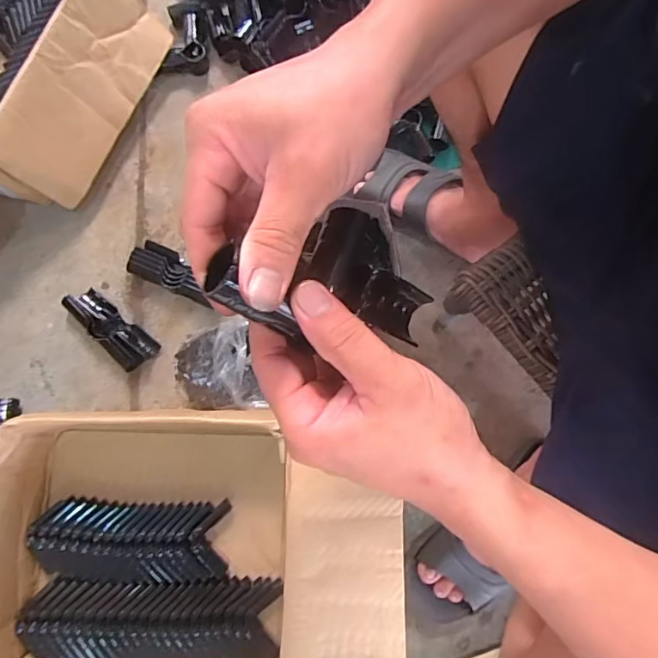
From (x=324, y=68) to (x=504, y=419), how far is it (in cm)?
58.5

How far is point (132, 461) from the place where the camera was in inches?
25.89

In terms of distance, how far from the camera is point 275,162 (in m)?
0.22

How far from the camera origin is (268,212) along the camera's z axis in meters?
0.22

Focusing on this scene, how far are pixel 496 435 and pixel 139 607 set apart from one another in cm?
50.6

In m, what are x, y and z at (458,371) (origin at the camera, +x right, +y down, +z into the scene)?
(0.183, 0.060, 0.701)

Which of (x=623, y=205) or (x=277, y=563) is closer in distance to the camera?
(x=623, y=205)

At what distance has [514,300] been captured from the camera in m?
0.51

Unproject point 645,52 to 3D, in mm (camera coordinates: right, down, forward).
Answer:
(230, -200, 360)

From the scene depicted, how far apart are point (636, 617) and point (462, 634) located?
48.1 centimetres

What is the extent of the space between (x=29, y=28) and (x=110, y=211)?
0.27 m

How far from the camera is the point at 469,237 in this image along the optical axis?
62.6 cm

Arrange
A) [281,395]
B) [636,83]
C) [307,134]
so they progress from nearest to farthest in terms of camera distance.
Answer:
[307,134] → [281,395] → [636,83]

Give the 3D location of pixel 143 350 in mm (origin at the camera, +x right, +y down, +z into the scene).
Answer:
(-255, 30, 683)

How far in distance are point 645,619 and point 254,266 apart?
0.24 metres

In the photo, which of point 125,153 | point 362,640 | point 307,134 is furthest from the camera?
point 125,153

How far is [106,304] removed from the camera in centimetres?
70.3

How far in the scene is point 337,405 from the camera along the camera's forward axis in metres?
0.24

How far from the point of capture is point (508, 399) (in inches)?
27.29

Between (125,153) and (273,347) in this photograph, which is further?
(125,153)

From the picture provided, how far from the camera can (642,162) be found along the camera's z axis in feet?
1.23

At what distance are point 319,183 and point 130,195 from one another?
1.992 ft

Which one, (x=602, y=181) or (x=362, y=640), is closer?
(x=602, y=181)
